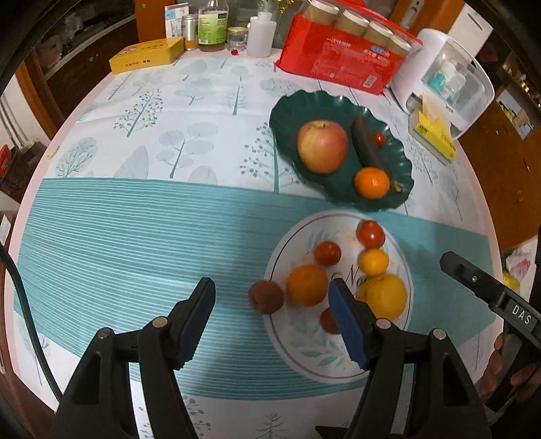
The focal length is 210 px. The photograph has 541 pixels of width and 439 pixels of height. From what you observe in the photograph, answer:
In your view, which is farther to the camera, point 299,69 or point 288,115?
point 299,69

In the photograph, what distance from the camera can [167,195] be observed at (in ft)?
0.705

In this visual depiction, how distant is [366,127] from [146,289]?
365 millimetres

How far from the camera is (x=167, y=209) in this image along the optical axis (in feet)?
0.686

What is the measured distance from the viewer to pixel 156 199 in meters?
0.211

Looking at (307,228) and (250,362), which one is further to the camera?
(307,228)

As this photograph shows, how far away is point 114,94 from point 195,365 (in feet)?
1.612

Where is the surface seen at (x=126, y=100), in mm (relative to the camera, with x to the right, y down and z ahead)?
(-267, -242, 265)

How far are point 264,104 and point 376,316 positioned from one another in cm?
33.7

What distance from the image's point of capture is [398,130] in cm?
35.9

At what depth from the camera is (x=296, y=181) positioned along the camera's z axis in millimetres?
251

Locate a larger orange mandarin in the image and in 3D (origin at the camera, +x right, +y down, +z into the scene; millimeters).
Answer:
[307, 285], at (33, 50, 175)

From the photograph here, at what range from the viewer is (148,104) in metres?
0.266

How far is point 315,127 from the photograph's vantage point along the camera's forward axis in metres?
0.213

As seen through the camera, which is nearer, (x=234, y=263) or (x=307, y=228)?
(x=234, y=263)

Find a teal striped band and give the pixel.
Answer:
(118, 236)

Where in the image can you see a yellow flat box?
(146, 56)

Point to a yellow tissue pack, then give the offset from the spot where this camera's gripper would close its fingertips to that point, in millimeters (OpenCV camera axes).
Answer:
(434,133), offset (376, -251, 194)

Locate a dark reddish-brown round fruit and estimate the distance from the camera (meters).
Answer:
[265, 297], 0.169 meters

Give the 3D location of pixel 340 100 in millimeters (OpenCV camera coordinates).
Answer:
(131, -235, 313)

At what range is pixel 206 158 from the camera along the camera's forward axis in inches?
9.51

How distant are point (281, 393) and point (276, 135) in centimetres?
29.1
